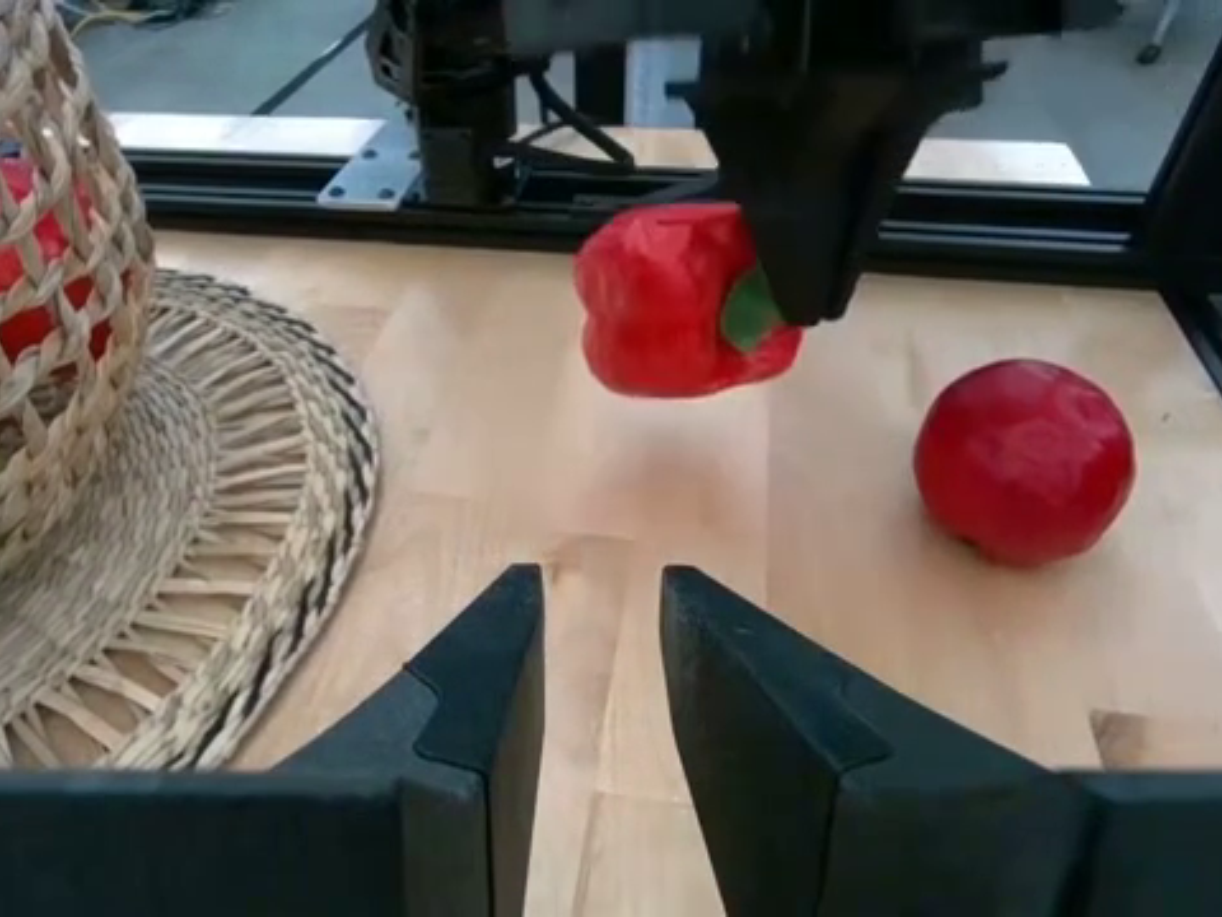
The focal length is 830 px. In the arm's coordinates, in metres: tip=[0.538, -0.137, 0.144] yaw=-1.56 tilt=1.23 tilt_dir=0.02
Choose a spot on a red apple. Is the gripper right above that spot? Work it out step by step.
Red apple: pixel (1024, 449)
Where the gripper would land: below the picture
Error right in the picture ≈ 0.147 m
Error up in the picture ≈ 0.129 m
Picture right, in the arm's axes = (cos(yaw), sin(yaw)) = (cos(-1.56), sin(-1.56)) = (0.011, -1.000)
Picture up, in the arm's axes = (-sin(yaw), cos(yaw)) = (1.000, 0.011)
Move = error right · picture right + error up · picture up = 0.147 · (0.011, -1.000) + 0.129 · (1.000, 0.011) = (0.131, -0.146) m
New position = tip + move = (0.538, -0.137) + (0.131, -0.146) = (0.669, -0.283) m
Distance to move = √(0.131² + (-0.146)²) = 0.196 m
Lined up (within 0.02 m)? 0.196 ≥ 0.02, so no
